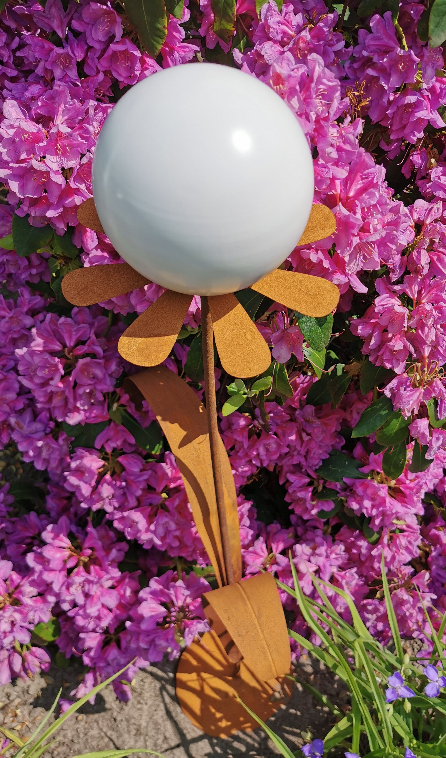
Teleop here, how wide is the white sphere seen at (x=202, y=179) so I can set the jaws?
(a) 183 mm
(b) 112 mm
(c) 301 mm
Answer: (a)
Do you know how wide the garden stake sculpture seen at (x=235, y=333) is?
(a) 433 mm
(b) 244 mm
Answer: (b)
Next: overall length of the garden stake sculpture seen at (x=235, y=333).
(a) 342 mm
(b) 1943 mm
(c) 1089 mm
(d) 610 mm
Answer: (d)
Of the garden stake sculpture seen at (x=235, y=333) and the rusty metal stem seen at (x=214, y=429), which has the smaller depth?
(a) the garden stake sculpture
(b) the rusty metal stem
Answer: (a)
